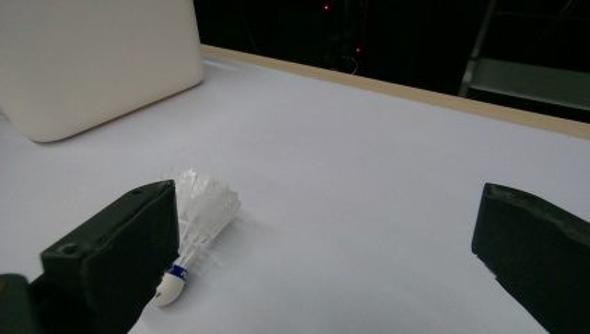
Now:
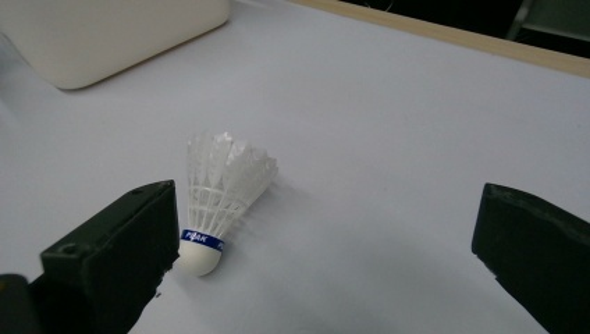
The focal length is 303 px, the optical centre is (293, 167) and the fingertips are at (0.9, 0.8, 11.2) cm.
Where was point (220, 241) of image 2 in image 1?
[184, 270]
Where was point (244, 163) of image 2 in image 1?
[207, 195]
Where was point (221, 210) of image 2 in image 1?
[185, 240]
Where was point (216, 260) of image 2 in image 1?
[179, 290]
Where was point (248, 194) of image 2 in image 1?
[211, 224]
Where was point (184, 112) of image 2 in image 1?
[155, 159]
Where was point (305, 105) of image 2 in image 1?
[269, 150]
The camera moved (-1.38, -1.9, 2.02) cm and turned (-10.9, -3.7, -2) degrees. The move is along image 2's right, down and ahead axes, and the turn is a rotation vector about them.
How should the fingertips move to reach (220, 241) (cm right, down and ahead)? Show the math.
In image 1: (184, 270)
Lens distortion: small
Corrected for the turn = (184, 270) rotated by (10.9, 3.7, 2) degrees = (207, 204)
Disparity in y = 204 - 241 = -37 px
Pixels from centre = 204 - 167 = 37 px
Depth = (focal length · move down - pixels from centre · move ahead) / disparity = (303 · (-1.9) - 37 · 2.02) / (-37) = (-575.7 - 74.74) / (-37) = -650.44 / (-37) = 17.6 cm
Right of the camera = (x - centre x) · depth / focal length = (220 - 293) · 17.6 / 303 = -4.2 cm
Down from the camera = (y - centre y) · depth / focal length = (241 - 167) · 17.6 / 303 = 4.3 cm
From the fingertips = (right, down, depth) - fingertips = (-4.2, 4.3, 17.6) - (0.9, 0.8, 11.2) = (-5.1, 3.5, 6.4) cm
Between the fingers? no
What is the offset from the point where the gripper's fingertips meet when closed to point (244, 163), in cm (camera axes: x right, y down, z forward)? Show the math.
In image 1: (207, 195)
Lens distortion: small
Corrected for the turn = (207, 195) rotated by (10.9, 3.7, 2) degrees = (228, 135)
Disparity in y = 135 - 163 = -28 px
Pixels from centre = 135 - 167 = -32 px
Depth = (focal length · move down - pixels from centre · move ahead) / disparity = (303 · (-1.9) - (-32) · 2.02) / (-28) = (-575.7 - (-64.64)) / (-28) = -511.06 / (-28) = 18.3 cm
Right of the camera = (x - centre x) · depth / focal length = (244 - 293) · 18.3 / 303 = -3.0 cm
Down from the camera = (y - centre y) · depth / focal length = (163 - 167) · 18.3 / 303 = -0.2 cm
From the fingertips = (right, down, depth) - fingertips = (-3.0, -0.2, 18.3) - (0.9, 0.8, 11.2) = (-3.9, -1.0, 7.1) cm
Between the fingers? no
